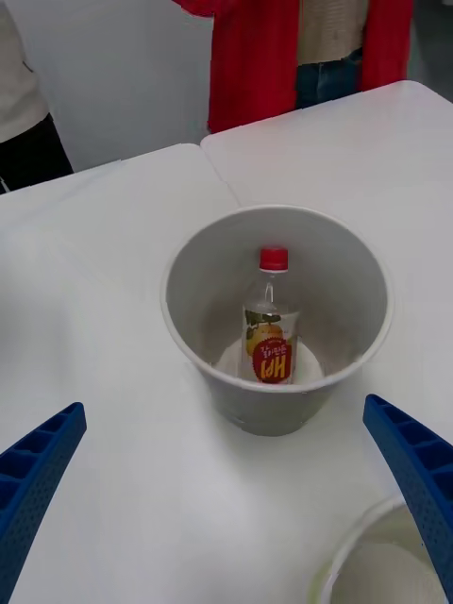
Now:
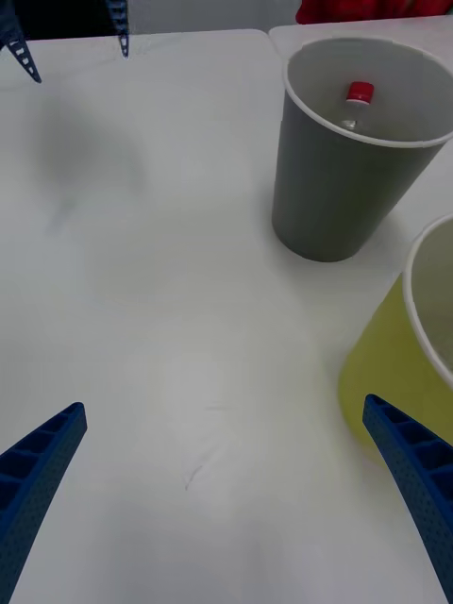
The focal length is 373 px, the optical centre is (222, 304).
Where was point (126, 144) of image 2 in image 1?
[51, 319]
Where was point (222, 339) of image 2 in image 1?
[158, 580]
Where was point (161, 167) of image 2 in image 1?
[88, 342]
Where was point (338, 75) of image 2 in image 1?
[243, 247]
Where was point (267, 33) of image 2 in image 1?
[199, 145]
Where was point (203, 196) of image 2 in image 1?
[134, 372]
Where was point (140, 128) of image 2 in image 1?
[65, 295]
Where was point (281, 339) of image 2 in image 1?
[230, 566]
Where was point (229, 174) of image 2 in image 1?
[163, 334]
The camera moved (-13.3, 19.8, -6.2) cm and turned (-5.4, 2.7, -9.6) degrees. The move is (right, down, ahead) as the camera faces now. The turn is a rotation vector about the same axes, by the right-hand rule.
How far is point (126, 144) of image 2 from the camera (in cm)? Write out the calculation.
In image 1: (51, 319)
Lens distortion: small
Without the rotation = (51, 319) rotated by (5.4, -2.7, 9.6) degrees = (31, 253)
Parallax in y = 253 − 144 = 109 px
Pixels from centre = 253 − 304 = -51 px
Depth = (focal length × move down − pixels from centre × move ahead) ÷ parallax = (373 × 19.8 − (-51) × (-6.2)) ÷ 109 = (7385.4 − 316.2) ÷ 109 = 7069.2 ÷ 109 = 64.9 cm
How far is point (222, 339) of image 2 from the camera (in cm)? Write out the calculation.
In image 1: (158, 580)
Lens distortion: too large to triangulate
Estimated depth ≈ 47.7 cm
